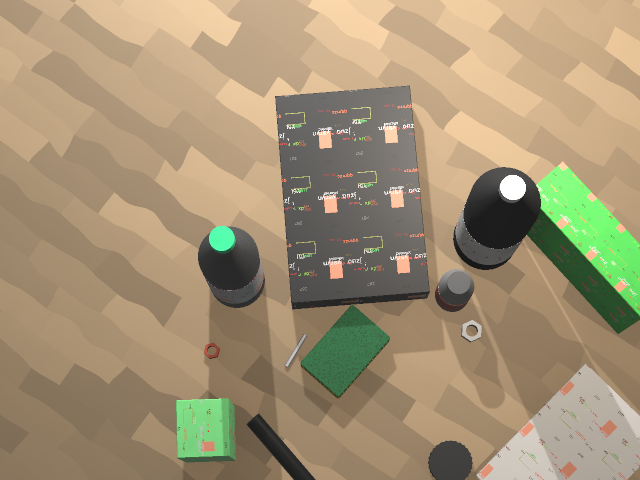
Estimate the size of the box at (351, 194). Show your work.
Actual span ≈ 29.1 cm
Endpoints: (343, 91), (361, 303)
Span in pixels = √((361 − 343)² + (303 − 91)²) = 213 px
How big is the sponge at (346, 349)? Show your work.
Actual span ≈ 10.6 cm
Endpoints: (318, 381), (371, 322)
Span in pixels = √((371 − 318)² + (381 − 322)²) = 79 px
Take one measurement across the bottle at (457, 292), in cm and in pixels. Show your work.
Actual span ≈ 4.3 cm
Endpoints: (439, 283), (469, 298)
Span in pixels = √((469 − 439)² + (298 − 283)²) = 34 px
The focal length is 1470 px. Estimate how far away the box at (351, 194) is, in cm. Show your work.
Distance = focal length × actual span ÷ span in pixels = 1470 × 29.1 ÷ 213 = 200.8 cm
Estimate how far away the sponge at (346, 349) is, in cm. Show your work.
Distance = focal length × actual span ÷ span in pixels = 1470 × 10.6 ÷ 79 = 197.2 cm
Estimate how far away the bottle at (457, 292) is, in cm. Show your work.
Distance = focal length × actual span ÷ span in pixels = 1470 × 4.3 ÷ 34 = 185.9 cm
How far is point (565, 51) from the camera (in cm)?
208.0
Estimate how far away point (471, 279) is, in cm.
194.0
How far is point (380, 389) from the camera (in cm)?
199.0
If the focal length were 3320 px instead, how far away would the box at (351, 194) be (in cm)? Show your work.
Distance = focal length × actual span ÷ span in pixels = 3320 × 29.1 ÷ 213 = 453.6 cm
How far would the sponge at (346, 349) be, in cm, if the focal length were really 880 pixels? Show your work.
Distance = focal length × actual span ÷ span in pixels = 880 × 10.6 ÷ 79 = 118.1 cm
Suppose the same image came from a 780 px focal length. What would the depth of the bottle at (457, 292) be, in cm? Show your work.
Distance = focal length × actual span ÷ span in pixels = 780 × 4.3 ÷ 34 = 98.6 cm
